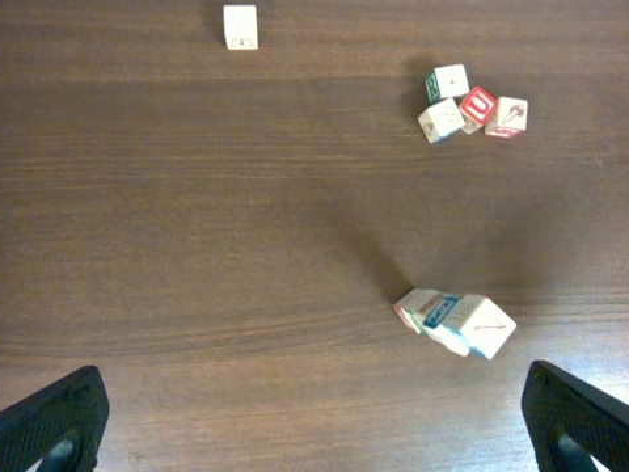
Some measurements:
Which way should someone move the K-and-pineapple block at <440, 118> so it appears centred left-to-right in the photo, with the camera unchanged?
left

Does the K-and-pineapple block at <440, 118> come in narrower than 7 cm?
Yes

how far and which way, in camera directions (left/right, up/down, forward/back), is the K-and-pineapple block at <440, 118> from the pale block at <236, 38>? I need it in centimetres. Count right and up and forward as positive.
(20, -7, 1)

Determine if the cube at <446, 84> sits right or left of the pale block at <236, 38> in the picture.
right

